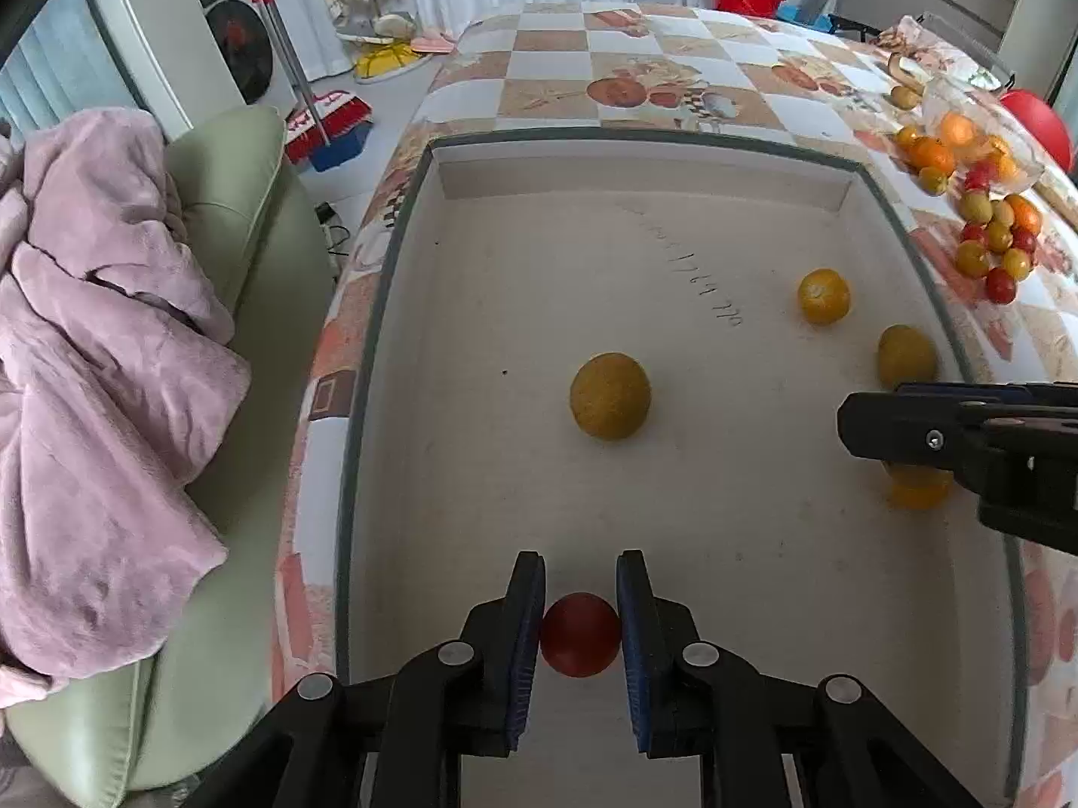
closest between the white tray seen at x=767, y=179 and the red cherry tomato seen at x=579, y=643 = The red cherry tomato
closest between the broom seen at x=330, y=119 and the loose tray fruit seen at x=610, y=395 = The loose tray fruit
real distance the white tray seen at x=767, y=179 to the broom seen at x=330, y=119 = 141.1 cm
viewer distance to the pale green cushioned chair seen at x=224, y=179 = 40.3 cm
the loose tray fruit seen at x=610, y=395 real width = 2.5 cm
